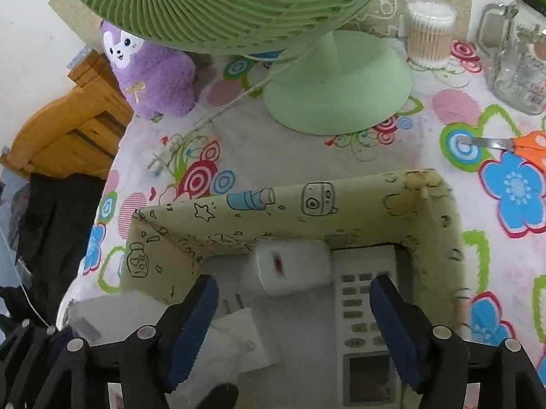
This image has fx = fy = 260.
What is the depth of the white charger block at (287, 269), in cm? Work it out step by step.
Actual span ≈ 3.3 cm
Edges: (287, 240), (287, 294)
Span in the image = 294 - 240 = 54 px
Distance from the camera = focal length · actual span / span in the image = 260 · 3.3 / 54 = 15.9 cm
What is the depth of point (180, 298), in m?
0.185
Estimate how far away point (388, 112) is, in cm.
23.8
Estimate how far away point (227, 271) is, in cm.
21.7
